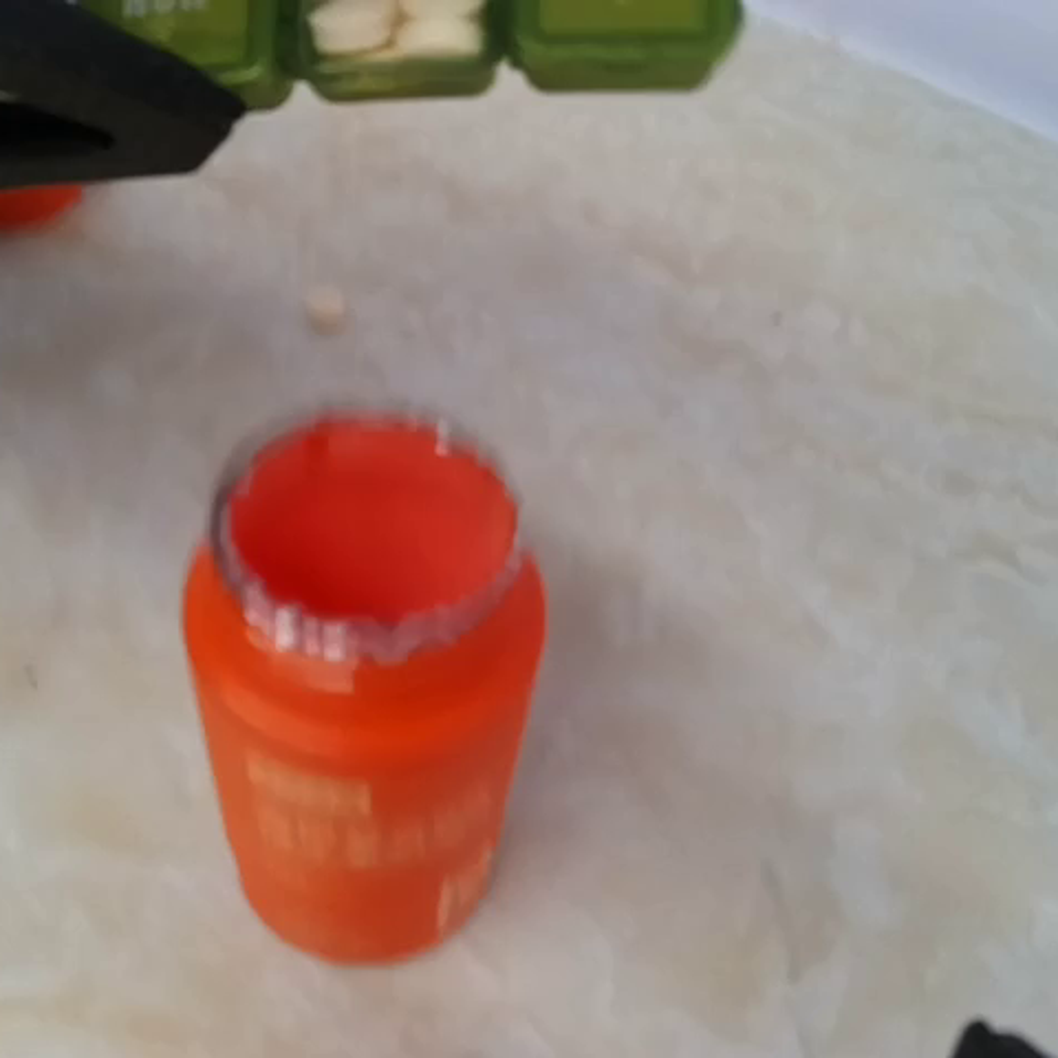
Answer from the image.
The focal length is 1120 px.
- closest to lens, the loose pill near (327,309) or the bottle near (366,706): bottle
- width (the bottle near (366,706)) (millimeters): 47
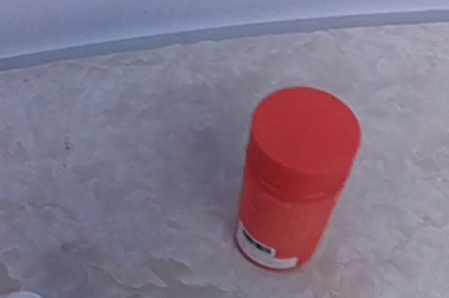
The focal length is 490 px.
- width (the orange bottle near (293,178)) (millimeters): 48
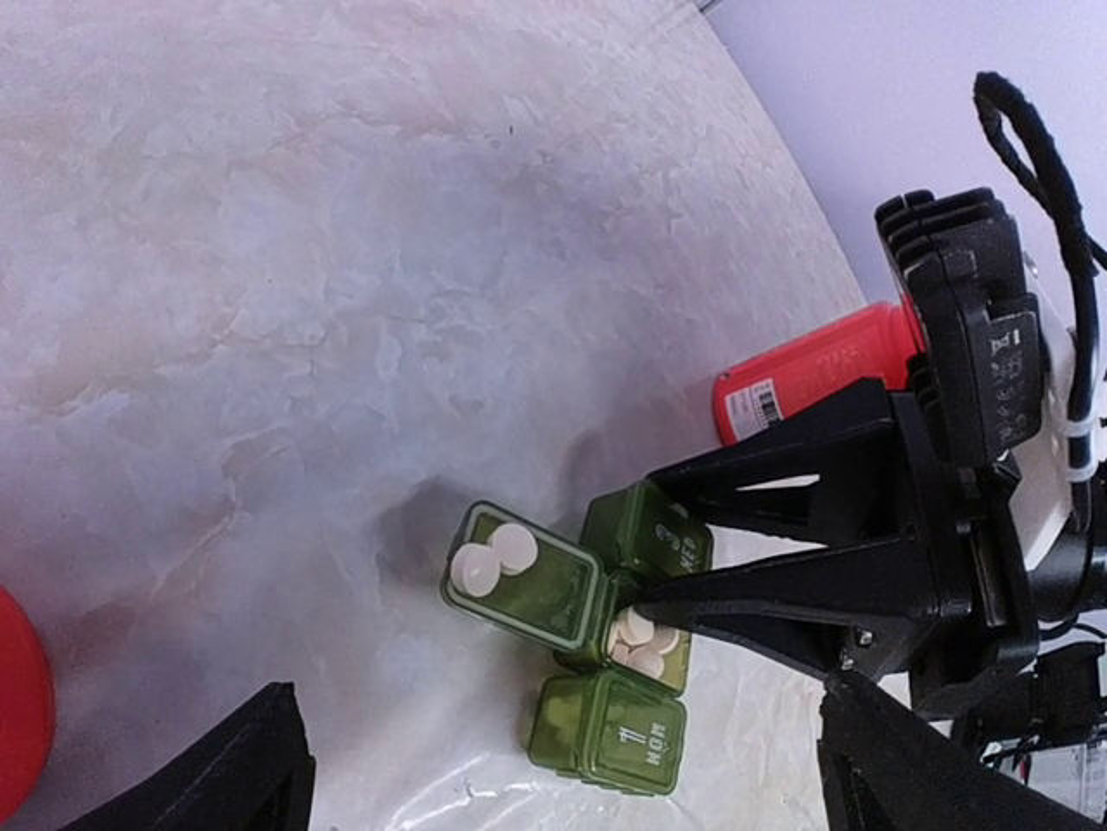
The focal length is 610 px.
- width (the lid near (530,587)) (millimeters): 27
